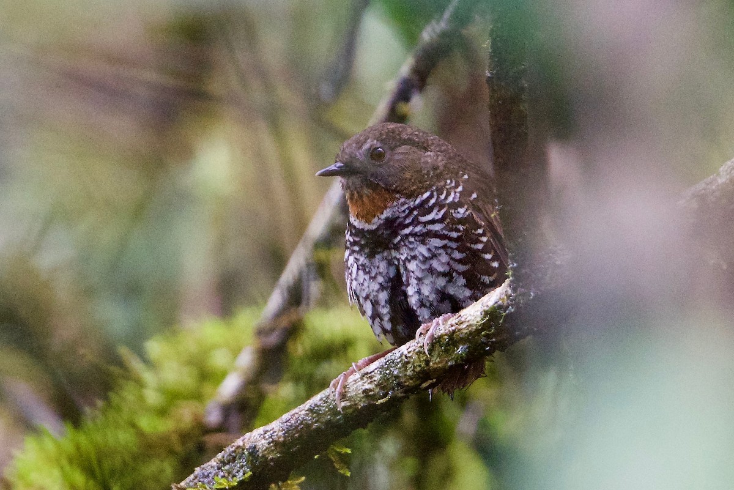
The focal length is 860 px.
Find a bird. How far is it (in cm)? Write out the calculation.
Location: (415, 237)
Endpoints: (402, 125), (441, 389)
Size in the image = sqrt((441 - 402)^2 + (389 - 125)^2) = 267 px
Physical size ≈ 8.0 cm
Depth = focal length * physical size / size in the image = 860 * 8.0 / 267 = 25.8 cm
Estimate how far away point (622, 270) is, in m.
0.216
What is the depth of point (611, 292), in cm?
21.7
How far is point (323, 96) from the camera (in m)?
0.327
